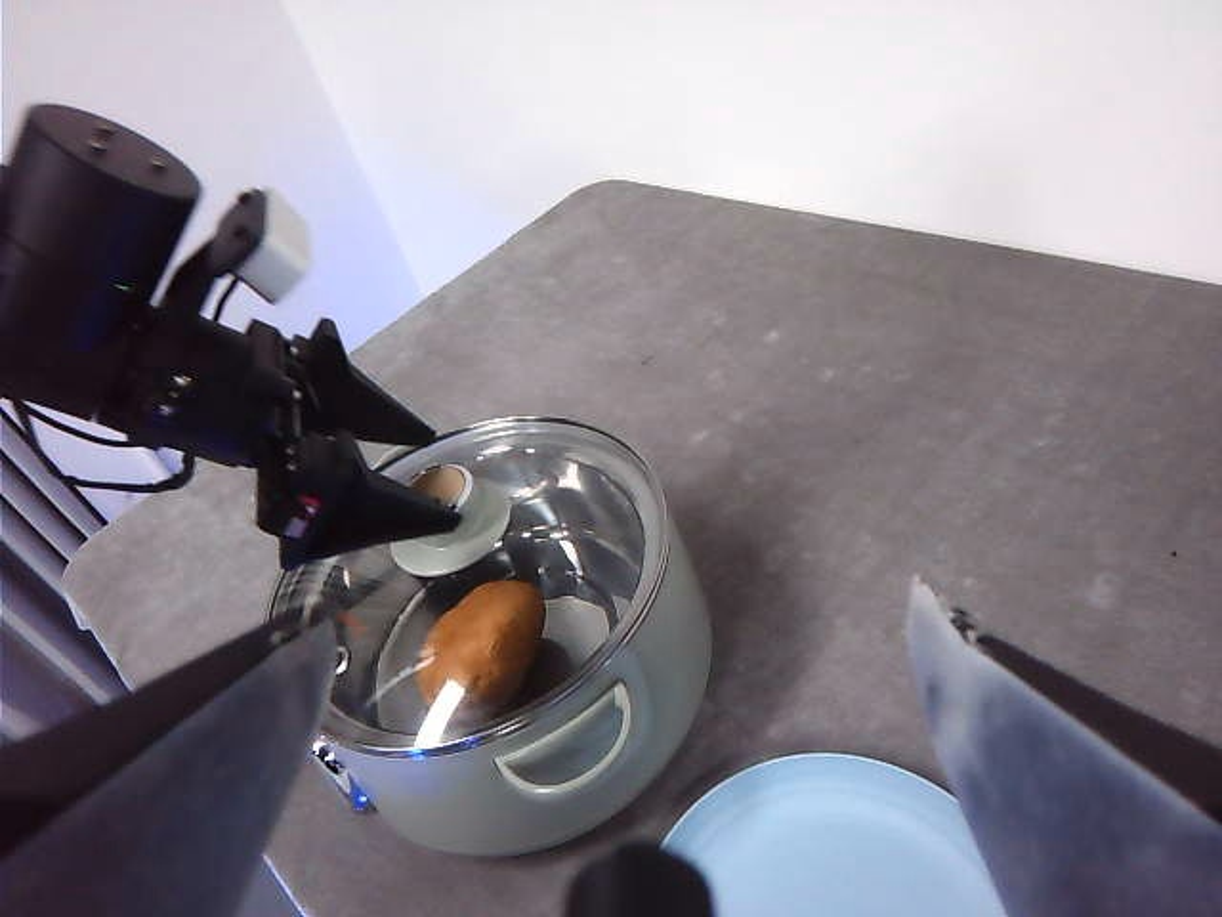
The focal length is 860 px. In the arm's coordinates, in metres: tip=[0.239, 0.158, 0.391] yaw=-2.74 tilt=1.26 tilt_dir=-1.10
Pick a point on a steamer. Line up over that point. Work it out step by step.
Steamer: at (575, 767)
Spot straight below the gripper: below the image
Offset right in the image ≈ -0.078 m
Offset up in the image ≈ 0.149 m
Image right, in the arm's axes = (cos(yaw), sin(yaw)) = (cos(-2.74), sin(-2.74)) = (-0.920, -0.391)
Image up, in the arm's axes = (-sin(yaw), cos(yaw)) = (0.391, -0.920)
Move = offset right · image right + offset up · image up = -0.078 · (-0.920, -0.391) + 0.149 · (0.391, -0.920) = (0.130, -0.107) m
Goal = tip + move = (0.239, 0.158) + (0.130, -0.107) = (0.369, 0.051) m
Length of the move = √(0.130² + (-0.107)²) = 0.168 m
Lined up to begin with (within 0.02 m)? 0.168 ≥ 0.02, so no
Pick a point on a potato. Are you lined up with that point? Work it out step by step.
Potato: at (482, 640)
Spot straight below the gripper: below the image
Offset right in the image ≈ -0.134 m
Offset up in the image ≈ 0.226 m
Image right, in the arm's axes = (cos(yaw), sin(yaw)) = (cos(-2.74), sin(-2.74)) = (-0.920, -0.391)
Image up, in the arm's axes = (-sin(yaw), cos(yaw)) = (0.391, -0.920)
Move = offset right · image right + offset up · image up = -0.134 · (-0.920, -0.391) + 0.226 · (0.391, -0.920) = (0.212, -0.156) m
Goal = tip + move = (0.239, 0.158) + (0.212, -0.156) = (0.451, 0.002) m
Length of the move = √(0.212² + (-0.156)²) = 0.263 m
Lined up (within 0.02 m)? 0.263 ≥ 0.02, so no
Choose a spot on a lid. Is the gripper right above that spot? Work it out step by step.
Lid: at (564, 505)
Spot straight below the gripper: below the image
Offset right in the image ≈ -0.095 m
Offset up in the image ≈ 0.340 m
Image right, in the arm's axes = (cos(yaw), sin(yaw)) = (cos(-2.74), sin(-2.74)) = (-0.920, -0.391)
Image up, in the arm's axes = (-sin(yaw), cos(yaw)) = (0.391, -0.920)
Move = offset right · image right + offset up · image up = -0.095 · (-0.920, -0.391) + 0.340 · (0.391, -0.920) = (0.220, -0.276) m
Goal = tip + move = (0.239, 0.158) + (0.220, -0.276) = (0.459, -0.118) m
Length of the move = √(0.220² + (-0.276)²) = 0.353 m
Lined up (within 0.02 m)? 0.353 ≥ 0.02, so no
